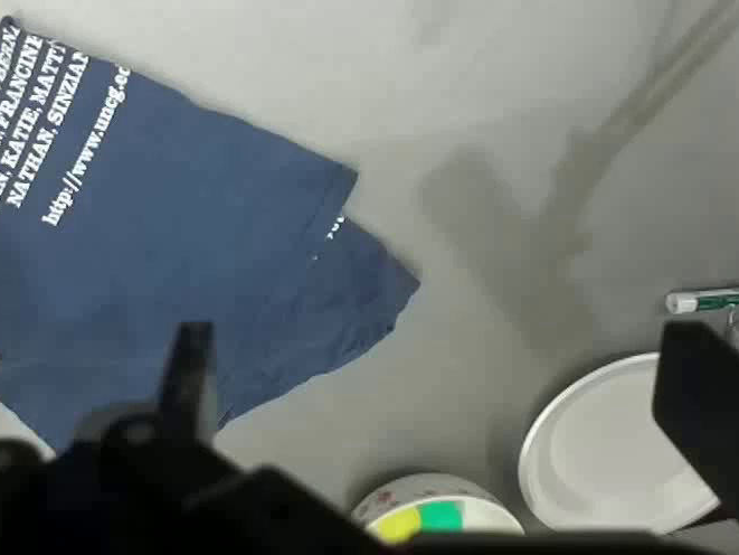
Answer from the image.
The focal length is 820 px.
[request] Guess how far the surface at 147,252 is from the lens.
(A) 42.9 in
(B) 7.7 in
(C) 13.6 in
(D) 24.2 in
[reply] D
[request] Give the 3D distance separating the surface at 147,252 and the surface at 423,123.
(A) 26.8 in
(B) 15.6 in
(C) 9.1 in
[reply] C
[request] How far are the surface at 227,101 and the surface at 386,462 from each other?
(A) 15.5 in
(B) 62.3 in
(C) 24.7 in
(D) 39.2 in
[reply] A
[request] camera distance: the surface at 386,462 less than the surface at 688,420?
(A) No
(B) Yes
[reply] A
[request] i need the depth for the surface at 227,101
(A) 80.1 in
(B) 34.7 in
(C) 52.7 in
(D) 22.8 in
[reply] D
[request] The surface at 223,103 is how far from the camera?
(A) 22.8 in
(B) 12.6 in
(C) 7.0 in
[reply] A
